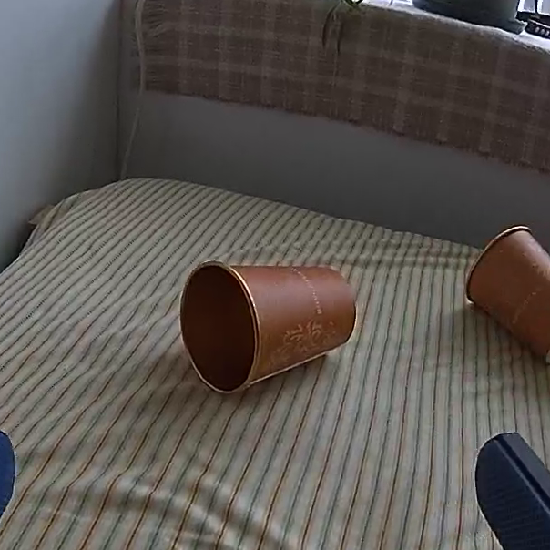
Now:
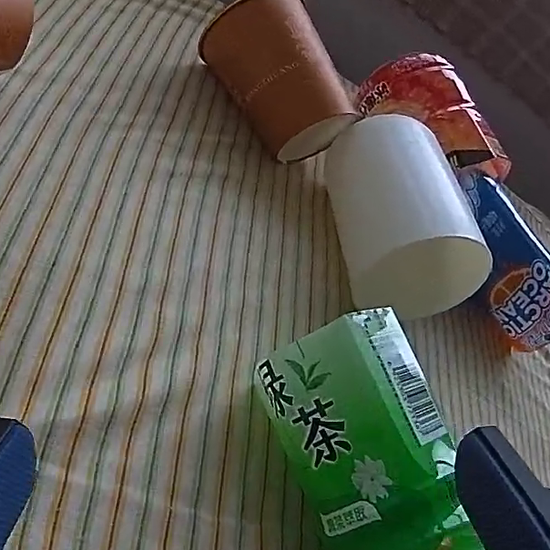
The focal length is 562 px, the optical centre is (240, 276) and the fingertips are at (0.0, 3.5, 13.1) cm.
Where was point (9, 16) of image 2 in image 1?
[341, 306]
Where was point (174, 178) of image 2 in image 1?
[478, 397]
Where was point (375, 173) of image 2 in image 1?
out of view
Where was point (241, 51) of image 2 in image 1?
[499, 286]
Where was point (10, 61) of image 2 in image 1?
[345, 338]
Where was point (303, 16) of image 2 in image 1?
[535, 245]
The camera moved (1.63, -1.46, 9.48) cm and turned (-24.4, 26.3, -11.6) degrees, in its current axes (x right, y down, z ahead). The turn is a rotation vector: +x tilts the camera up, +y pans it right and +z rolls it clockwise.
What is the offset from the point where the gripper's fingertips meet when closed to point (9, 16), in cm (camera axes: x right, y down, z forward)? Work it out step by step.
Match in image 1: (341, 306)
Lens distortion: too large to triangulate
Depth ≈ 19.6 cm
Right of the camera ≈ -9.3 cm
Down from the camera ≈ -10.5 cm
Offset = (right, down, depth) − fingertips = (-9.3, -10.5, 19.6) − (0.0, 3.5, 13.1) = (-9.3, -14.0, 6.5) cm
Between the fingers? no
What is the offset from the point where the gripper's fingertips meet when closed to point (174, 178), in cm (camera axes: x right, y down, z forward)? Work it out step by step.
Match in image 1: (478, 397)
Lens distortion: too large to triangulate
Depth ≈ 26.1 cm
Right of the camera = (x − centre x) × depth / focal length = (174 − 240) × 26.1 / 562 = -3.1 cm
Down from the camera = (y − centre y) × depth / focal length = (178 − 276) × 26.1 / 562 = -4.6 cm
Offset = (right, down, depth) − fingertips = (-3.1, -4.6, 26.1) − (0.0, 3.5, 13.1) = (-3.1, -8.1, 13.0) cm
Between the fingers? no
